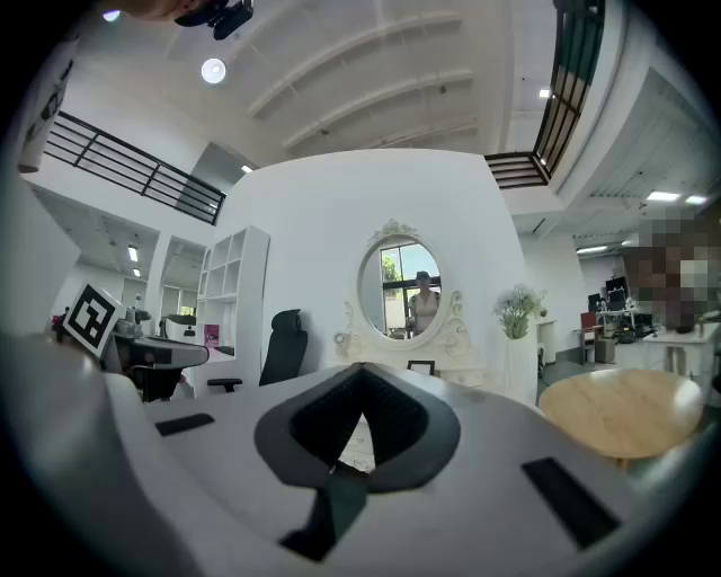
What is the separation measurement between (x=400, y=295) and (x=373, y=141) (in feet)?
17.906

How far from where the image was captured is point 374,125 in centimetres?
384.4

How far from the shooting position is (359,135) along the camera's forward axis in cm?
415.1

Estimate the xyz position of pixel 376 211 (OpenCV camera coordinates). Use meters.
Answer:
(0.090, -0.475, 1.053)

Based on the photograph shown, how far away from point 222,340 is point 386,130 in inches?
239.41

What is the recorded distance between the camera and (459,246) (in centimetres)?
80.4

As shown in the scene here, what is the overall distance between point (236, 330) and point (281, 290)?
1.657ft

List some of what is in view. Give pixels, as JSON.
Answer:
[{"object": "mirror", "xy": [407, 287]}]

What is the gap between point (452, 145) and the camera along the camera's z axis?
11.522 ft

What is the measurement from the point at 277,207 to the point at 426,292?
5.706 ft

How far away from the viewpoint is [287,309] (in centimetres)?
124.4

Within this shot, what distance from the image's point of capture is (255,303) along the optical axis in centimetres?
135.2

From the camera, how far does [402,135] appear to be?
399.6cm

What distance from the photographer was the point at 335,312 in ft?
3.394

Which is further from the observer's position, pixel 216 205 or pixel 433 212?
pixel 216 205

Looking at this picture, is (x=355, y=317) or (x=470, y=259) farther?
(x=355, y=317)

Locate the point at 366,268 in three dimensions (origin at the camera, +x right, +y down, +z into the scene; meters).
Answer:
(0.023, -0.095, 1.024)

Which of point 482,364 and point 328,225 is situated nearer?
point 482,364
